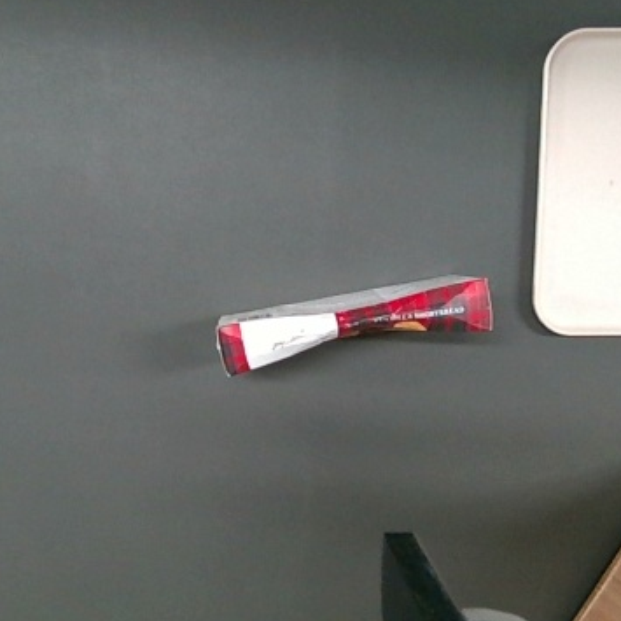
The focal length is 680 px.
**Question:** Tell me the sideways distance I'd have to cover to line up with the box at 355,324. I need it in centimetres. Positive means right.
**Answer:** 11.0

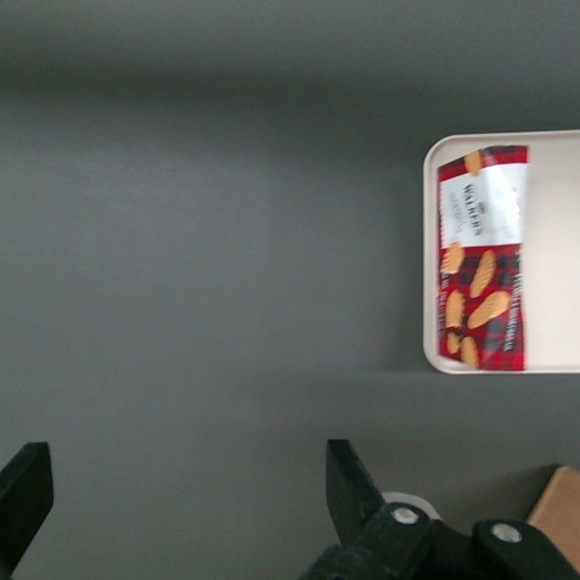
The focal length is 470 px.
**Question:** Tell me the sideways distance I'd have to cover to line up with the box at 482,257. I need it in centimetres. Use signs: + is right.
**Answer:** 27.1

